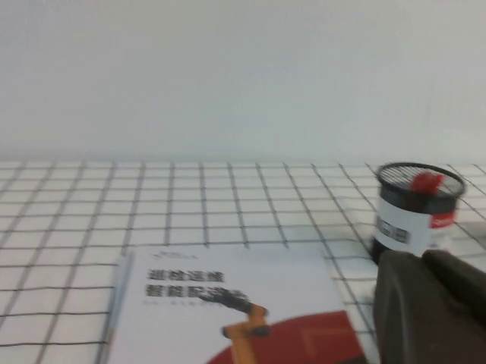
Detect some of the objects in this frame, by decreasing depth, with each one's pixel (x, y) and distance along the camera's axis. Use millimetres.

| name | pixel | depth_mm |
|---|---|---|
| black mesh pen holder | [409, 220] | 478 |
| red object | [440, 221] | 473 |
| red object | [427, 182] | 453 |
| red object | [327, 337] | 409 |

